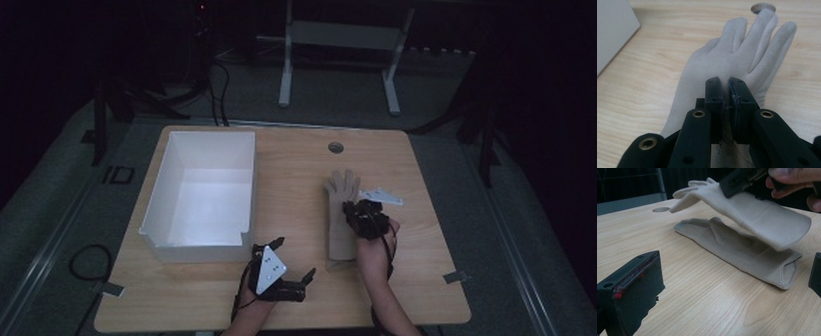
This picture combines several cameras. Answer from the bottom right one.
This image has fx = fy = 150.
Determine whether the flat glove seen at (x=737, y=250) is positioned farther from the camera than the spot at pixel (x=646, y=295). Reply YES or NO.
YES
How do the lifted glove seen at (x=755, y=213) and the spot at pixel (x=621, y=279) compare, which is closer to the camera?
spot at pixel (x=621, y=279)
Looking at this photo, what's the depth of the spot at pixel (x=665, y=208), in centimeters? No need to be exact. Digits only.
46
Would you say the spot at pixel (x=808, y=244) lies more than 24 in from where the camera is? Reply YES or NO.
NO
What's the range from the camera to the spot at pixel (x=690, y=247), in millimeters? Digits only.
261
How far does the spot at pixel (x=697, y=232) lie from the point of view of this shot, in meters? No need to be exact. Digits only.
0.29
